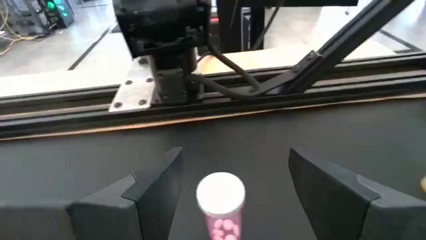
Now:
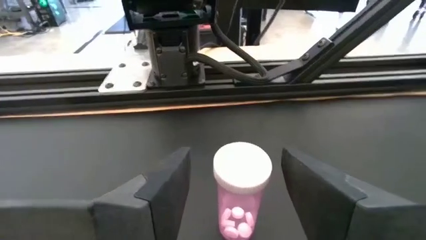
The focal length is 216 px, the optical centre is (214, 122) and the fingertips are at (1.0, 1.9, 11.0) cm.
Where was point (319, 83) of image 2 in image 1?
[312, 91]
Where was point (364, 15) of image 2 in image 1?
[356, 23]
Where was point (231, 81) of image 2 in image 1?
[228, 94]
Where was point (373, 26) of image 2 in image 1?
[363, 35]
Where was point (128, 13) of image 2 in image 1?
[128, 40]
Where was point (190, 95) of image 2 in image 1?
[190, 110]
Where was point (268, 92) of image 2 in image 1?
[264, 103]
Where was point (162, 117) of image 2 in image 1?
[167, 131]
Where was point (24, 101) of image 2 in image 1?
[40, 123]
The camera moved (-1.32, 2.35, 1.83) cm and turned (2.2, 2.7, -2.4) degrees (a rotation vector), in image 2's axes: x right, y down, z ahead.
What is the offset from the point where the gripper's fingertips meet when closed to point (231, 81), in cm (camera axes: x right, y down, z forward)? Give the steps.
In image 1: (228, 94)
Lens distortion: small
Without the rotation = (228, 94) rotated by (-2.2, -2.7, 2.4) degrees = (219, 103)
Disparity in y = 103 - 81 = 22 px
Pixels from centre = 103 - 122 = -19 px
Depth = (focal length * move down - pixels from centre * move ahead) / disparity = (216 * 2.35 - (-19) * 1.83) / 22 = (507.6 - (-34.77)) / 22 = 542.37 / 22 = 24.7 cm
Right of the camera = (x - centre x) * depth / focal length = (231 - 214) * 24.7 / 216 = 1.9 cm
Down from the camera = (y - centre y) * depth / focal length = (81 - 122) * 24.7 / 216 = -4.7 cm
Offset = (right, down, depth) - fingertips = (1.9, -4.7, 24.7) - (1.0, 1.9, 11.0) = (0.9, -6.6, 13.7) cm
Between the fingers? no
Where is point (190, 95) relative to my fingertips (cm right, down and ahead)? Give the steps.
In image 1: (190, 110)
Lens distortion: small
Without the rotation = (190, 110) rotated by (-2.2, -2.7, 2.4) degrees = (180, 117)
Disparity in y = 117 - 95 = 22 px
Pixels from centre = 117 - 122 = -5 px
Depth = (focal length * move down - pixels from centre * move ahead) / disparity = (216 * 2.35 - (-5) * 1.83) / 22 = (507.6 - (-9.15)) / 22 = 516.75 / 22 = 23.5 cm
Right of the camera = (x - centre x) * depth / focal length = (190 - 214) * 23.5 / 216 = -2.6 cm
Down from the camera = (y - centre y) * depth / focal length = (95 - 122) * 23.5 / 216 = -2.9 cm
Offset = (right, down, depth) - fingertips = (-2.6, -2.9, 23.5) - (1.0, 1.9, 11.0) = (-3.6, -4.8, 12.5) cm
Between the fingers? no
